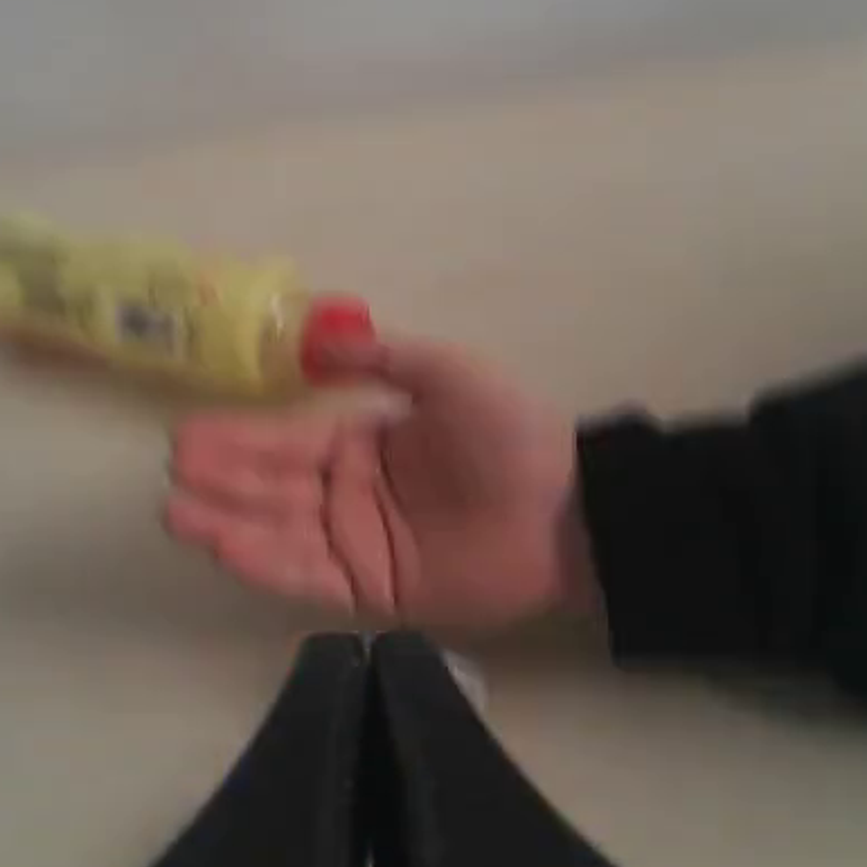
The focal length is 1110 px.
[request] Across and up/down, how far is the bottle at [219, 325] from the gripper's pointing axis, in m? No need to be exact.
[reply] Shift 0.06m left and 0.06m down.
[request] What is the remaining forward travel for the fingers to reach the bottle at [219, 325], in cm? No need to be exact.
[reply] Approx. 35cm.
